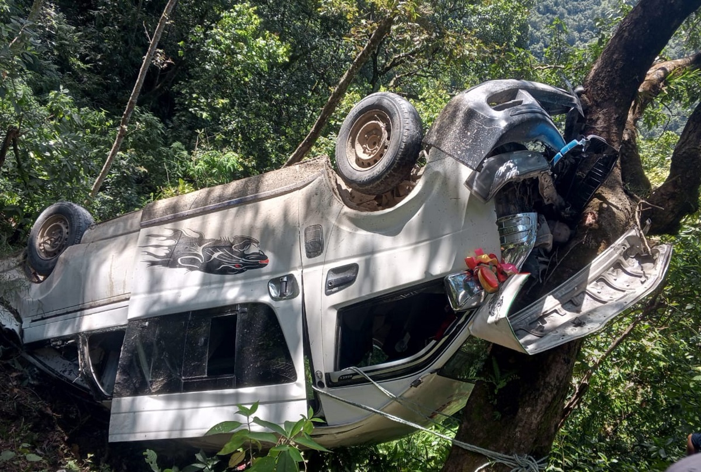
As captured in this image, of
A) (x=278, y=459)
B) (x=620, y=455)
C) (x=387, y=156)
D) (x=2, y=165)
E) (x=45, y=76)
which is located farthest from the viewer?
(x=45, y=76)

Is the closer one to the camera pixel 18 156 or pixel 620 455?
pixel 620 455

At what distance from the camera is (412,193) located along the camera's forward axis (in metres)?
3.38

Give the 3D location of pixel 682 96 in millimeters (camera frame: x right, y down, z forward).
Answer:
(3044, -1279, 5062)

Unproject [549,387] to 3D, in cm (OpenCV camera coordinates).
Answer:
(119, 91, 330)

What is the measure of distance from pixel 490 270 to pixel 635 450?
2.24m

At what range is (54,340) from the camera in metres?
4.93

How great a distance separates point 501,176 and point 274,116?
8.77m

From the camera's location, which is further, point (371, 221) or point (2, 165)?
point (2, 165)

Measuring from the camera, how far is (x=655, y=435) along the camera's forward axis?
415 centimetres

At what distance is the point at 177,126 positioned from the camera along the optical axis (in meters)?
12.6

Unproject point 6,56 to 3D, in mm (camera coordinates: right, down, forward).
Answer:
(-3064, -1598, 4906)

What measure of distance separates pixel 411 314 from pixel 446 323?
0.38 meters

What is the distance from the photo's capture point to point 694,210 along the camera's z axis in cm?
395

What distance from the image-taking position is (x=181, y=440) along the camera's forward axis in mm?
3982

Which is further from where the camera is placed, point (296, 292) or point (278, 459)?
point (296, 292)

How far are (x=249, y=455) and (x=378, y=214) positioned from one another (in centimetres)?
225

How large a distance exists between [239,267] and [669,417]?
3.38m

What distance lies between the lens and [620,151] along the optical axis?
4168mm

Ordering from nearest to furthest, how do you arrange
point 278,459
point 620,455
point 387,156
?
1. point 278,459
2. point 387,156
3. point 620,455

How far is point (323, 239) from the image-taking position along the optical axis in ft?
12.0

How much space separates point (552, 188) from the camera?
3.35 meters

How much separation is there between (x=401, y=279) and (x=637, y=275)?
4.49 ft
